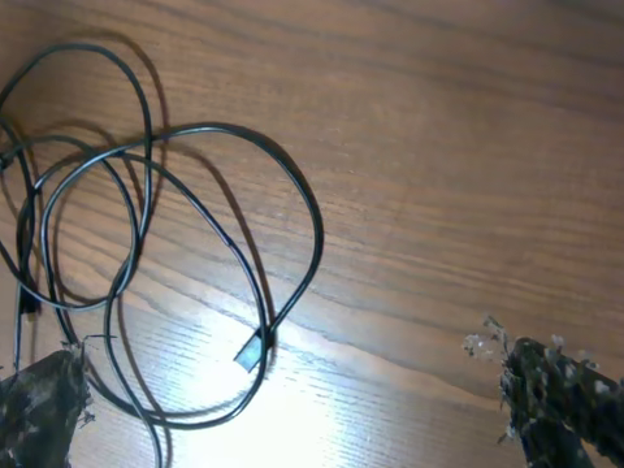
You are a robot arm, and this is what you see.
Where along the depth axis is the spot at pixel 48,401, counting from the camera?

Approximately 83 millimeters.

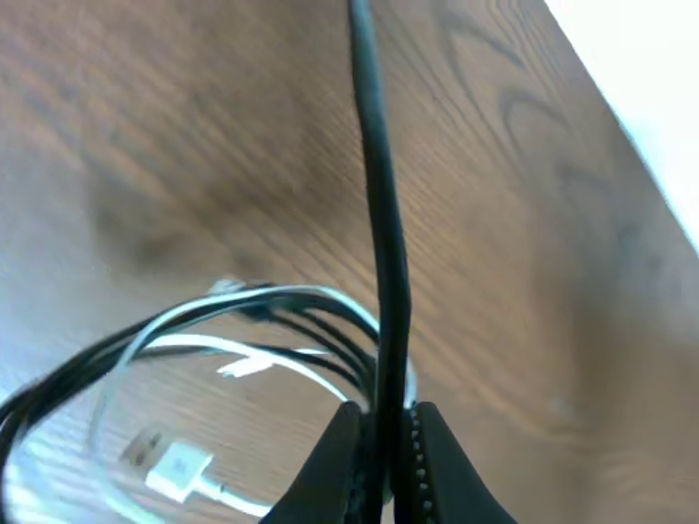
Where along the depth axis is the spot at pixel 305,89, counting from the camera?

Approximately 322 millimeters.

